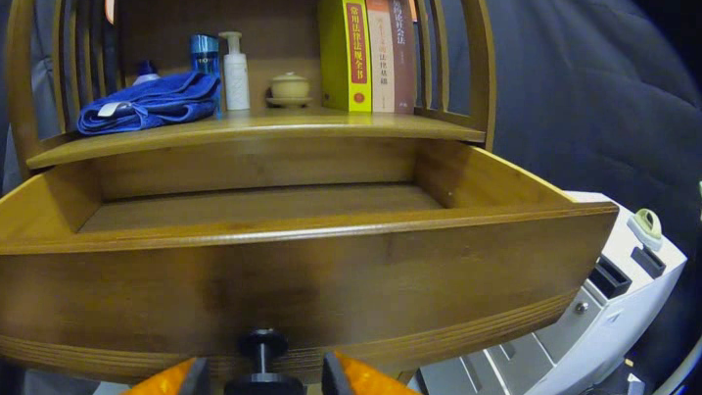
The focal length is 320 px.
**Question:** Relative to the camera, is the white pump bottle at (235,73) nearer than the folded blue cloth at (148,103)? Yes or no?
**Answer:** no

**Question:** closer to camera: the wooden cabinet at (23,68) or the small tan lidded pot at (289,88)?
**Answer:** wooden cabinet

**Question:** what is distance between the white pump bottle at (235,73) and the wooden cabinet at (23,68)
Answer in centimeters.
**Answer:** 38.8

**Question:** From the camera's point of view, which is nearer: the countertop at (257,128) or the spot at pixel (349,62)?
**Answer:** countertop at (257,128)

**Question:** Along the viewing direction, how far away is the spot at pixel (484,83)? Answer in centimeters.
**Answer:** 35.4

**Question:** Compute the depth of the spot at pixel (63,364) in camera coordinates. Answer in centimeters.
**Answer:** 11.1

